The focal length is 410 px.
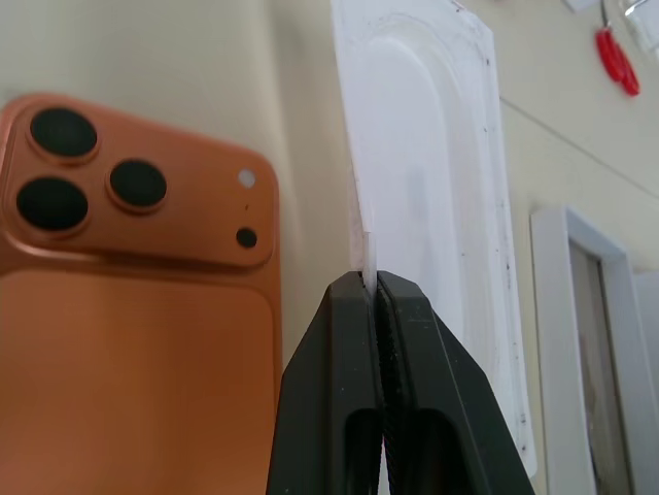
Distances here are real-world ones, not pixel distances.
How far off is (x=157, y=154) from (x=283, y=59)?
0.276 ft

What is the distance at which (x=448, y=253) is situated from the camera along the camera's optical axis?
155 mm

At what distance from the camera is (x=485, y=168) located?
0.562 feet

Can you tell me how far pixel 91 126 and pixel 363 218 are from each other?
0.077 meters

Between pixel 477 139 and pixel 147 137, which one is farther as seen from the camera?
pixel 477 139

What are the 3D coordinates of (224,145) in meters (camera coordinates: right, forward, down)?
(-0.033, 0.130, -0.033)

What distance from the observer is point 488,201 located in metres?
0.170

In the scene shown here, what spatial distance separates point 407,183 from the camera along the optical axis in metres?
0.145

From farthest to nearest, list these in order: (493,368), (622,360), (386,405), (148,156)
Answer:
1. (622,360)
2. (493,368)
3. (148,156)
4. (386,405)

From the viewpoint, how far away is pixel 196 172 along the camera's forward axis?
122 mm

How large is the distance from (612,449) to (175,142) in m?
0.315

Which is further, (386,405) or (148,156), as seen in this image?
(148,156)

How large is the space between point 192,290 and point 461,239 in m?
0.104

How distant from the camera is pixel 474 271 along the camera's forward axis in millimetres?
163

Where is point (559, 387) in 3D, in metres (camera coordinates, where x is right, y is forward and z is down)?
(0.129, 0.223, 0.077)

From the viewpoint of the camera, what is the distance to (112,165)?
10.8 cm

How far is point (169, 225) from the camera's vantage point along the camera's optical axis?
0.113m
